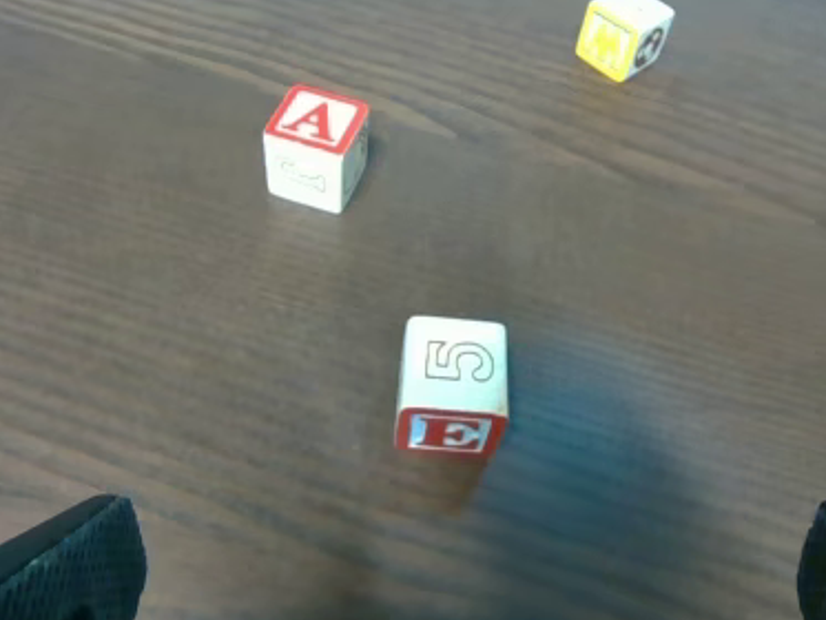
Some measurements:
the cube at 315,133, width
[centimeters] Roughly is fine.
4 centimeters.
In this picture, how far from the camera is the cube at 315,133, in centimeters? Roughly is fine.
25 centimeters.
